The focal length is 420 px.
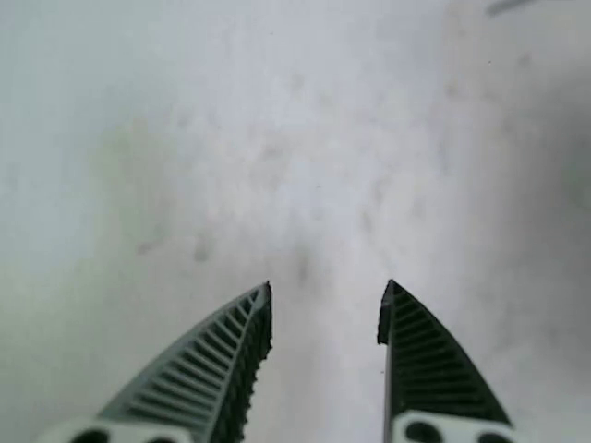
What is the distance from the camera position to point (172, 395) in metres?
0.08

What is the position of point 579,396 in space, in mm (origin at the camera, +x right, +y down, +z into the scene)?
(90, 56, 129)

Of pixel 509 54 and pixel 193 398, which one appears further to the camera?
pixel 509 54

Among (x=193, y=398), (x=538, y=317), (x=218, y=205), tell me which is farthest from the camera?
(x=218, y=205)

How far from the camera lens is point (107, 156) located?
0.17m

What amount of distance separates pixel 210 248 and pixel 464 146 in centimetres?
9.6

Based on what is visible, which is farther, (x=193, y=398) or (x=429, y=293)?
(x=429, y=293)

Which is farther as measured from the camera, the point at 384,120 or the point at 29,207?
the point at 29,207

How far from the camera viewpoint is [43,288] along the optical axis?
167 millimetres

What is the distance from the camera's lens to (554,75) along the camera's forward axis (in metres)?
0.14

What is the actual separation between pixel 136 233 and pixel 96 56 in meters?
0.07

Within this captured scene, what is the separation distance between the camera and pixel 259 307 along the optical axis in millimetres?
111

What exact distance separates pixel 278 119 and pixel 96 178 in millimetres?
76

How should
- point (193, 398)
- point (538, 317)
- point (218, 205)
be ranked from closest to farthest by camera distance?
point (193, 398) → point (538, 317) → point (218, 205)

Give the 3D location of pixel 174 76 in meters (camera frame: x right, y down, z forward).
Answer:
(-0.044, -0.055, 0.165)

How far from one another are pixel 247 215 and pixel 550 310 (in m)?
0.10

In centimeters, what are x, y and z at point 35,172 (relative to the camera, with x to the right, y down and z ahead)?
(-10.3, -1.8, 17.3)

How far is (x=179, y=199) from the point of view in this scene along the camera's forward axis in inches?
6.29

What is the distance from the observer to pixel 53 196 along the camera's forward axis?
0.17 metres

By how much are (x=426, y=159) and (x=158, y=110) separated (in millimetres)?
102

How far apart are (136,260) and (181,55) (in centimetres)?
8.2

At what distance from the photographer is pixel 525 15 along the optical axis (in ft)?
0.47

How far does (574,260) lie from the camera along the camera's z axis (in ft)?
0.43
